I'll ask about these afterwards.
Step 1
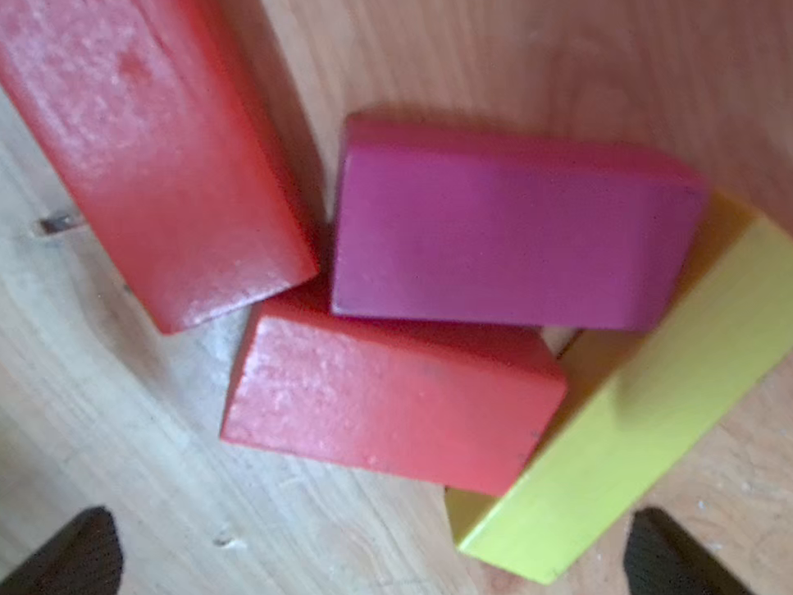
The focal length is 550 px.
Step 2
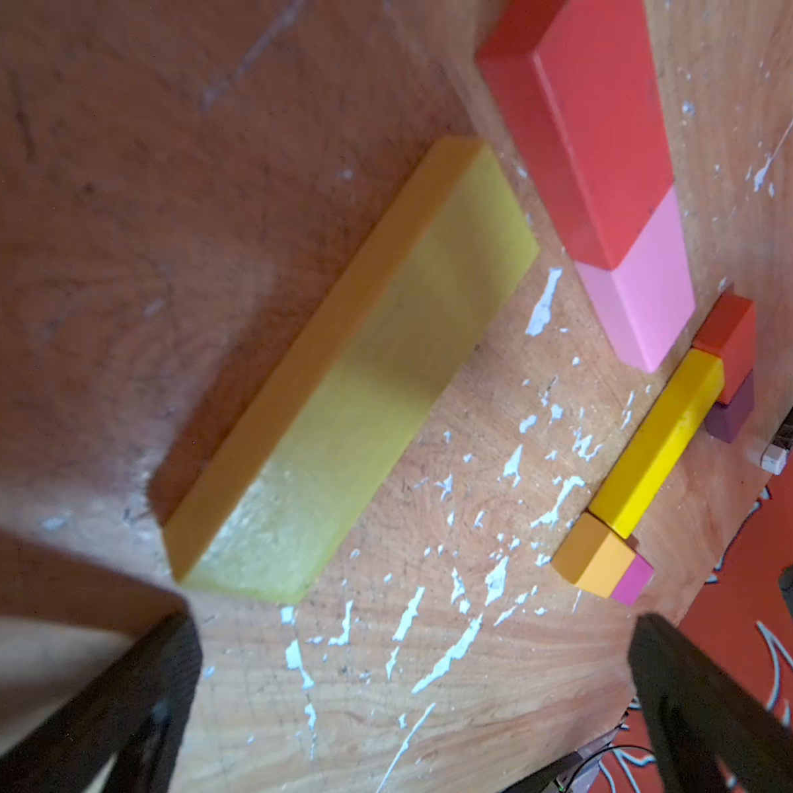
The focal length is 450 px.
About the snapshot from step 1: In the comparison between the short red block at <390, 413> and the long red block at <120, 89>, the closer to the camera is the long red block.
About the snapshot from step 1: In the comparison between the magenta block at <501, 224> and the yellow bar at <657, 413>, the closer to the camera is the magenta block.
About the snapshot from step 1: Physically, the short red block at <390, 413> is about 0.06m in length.
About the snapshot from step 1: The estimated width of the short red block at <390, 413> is 0.03m.
